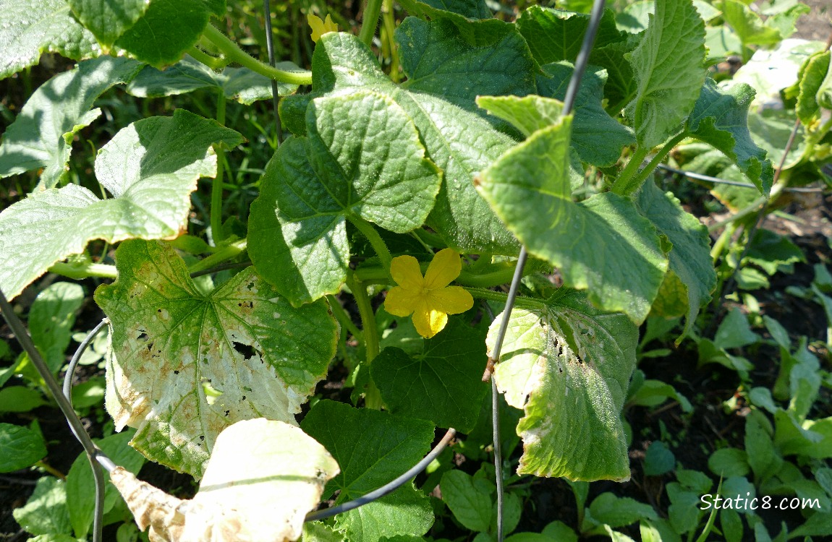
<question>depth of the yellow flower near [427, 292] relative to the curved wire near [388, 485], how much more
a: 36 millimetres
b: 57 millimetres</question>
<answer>b</answer>
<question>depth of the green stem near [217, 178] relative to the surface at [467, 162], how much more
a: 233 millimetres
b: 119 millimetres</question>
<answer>b</answer>
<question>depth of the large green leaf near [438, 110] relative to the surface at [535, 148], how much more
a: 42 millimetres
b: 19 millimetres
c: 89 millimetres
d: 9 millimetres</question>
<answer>c</answer>
